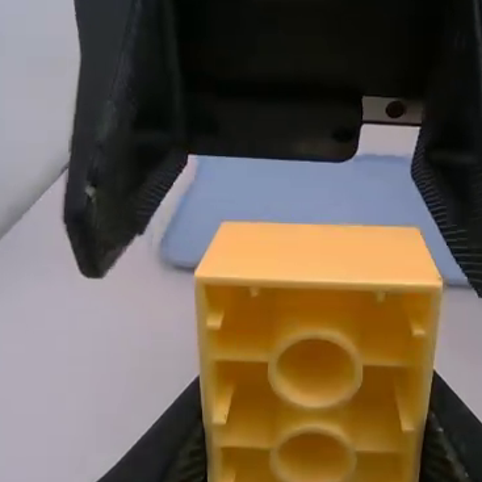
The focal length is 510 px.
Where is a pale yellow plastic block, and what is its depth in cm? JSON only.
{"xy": [318, 315], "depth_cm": 6.8}
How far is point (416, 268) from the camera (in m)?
0.068
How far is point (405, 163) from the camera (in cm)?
75.6
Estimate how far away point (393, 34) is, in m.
0.135
